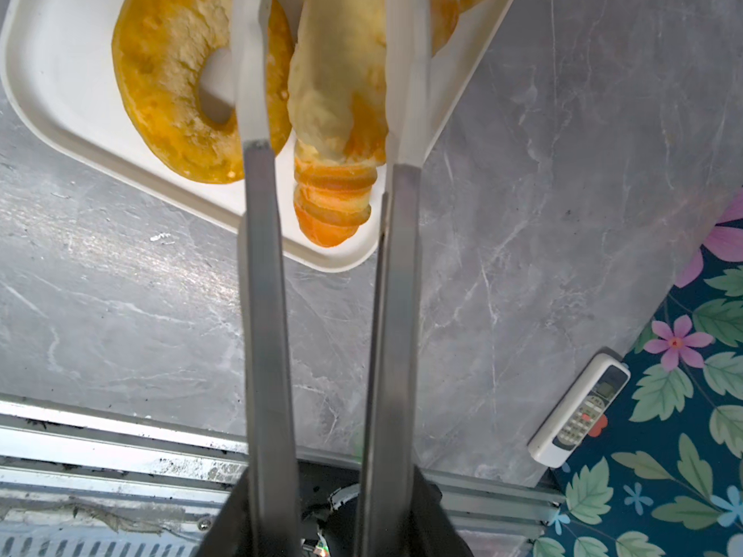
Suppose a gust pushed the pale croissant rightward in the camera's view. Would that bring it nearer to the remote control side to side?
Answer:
Yes.
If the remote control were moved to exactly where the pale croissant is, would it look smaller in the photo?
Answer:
No.
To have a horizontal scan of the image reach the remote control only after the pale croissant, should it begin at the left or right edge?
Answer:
Left.
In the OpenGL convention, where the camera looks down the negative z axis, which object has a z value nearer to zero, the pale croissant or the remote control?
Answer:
The pale croissant.
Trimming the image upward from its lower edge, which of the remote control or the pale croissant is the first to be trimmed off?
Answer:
The remote control.
